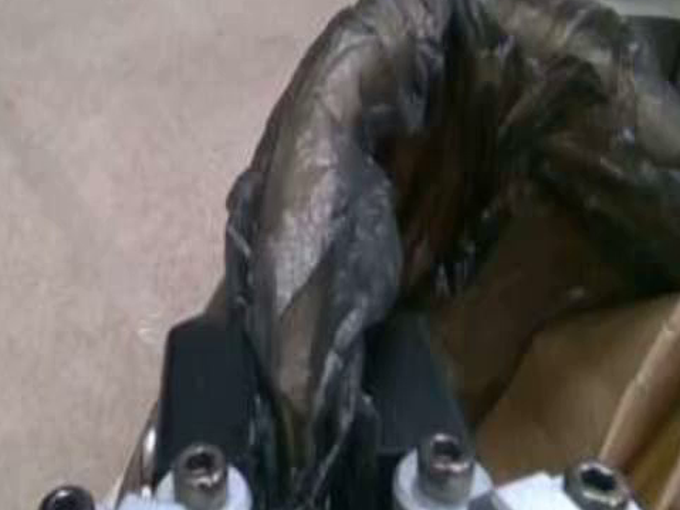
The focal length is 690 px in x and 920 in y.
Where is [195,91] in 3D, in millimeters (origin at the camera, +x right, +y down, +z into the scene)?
(-234, -195, 1099)

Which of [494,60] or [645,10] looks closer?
[494,60]

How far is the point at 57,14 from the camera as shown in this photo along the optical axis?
1245mm

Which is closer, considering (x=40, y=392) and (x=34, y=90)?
(x=40, y=392)

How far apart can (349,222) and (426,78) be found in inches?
1.95

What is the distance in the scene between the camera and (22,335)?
76.5cm

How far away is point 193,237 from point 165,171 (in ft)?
0.410

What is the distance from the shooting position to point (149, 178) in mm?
959

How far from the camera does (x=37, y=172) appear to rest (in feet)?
3.133

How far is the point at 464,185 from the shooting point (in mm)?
194

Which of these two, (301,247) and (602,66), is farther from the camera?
(602,66)

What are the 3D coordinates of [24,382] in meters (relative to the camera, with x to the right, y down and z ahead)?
(-0.349, 0.107, 0.725)

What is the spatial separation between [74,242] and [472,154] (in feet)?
2.556

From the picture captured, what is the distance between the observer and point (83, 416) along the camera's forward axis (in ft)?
2.311

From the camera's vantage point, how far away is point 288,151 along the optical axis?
0.457 ft

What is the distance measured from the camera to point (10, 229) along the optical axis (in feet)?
2.883

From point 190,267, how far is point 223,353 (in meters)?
0.747

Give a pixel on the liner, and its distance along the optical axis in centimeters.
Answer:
(340, 233), 13.0 centimeters
